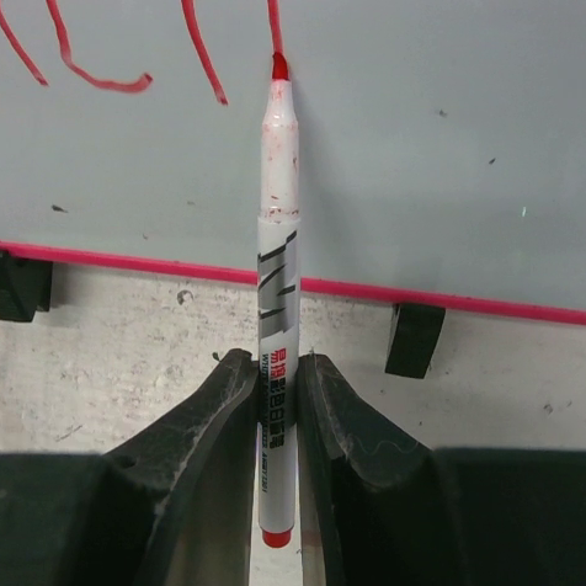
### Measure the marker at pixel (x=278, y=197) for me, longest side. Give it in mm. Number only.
117

